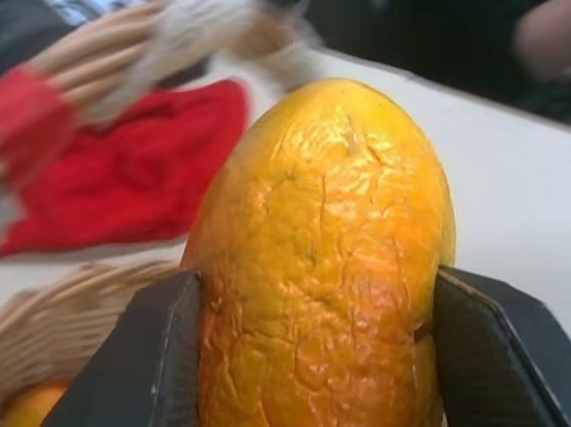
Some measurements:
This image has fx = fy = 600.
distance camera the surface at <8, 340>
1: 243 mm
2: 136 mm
1
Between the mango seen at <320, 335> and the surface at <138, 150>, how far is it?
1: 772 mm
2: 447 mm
2
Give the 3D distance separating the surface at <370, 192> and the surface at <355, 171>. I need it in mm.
4 mm
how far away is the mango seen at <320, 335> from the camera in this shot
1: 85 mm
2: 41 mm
1
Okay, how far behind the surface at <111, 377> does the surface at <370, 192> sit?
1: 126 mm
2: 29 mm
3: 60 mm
2
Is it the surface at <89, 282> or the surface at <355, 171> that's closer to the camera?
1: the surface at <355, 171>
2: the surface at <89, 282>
1
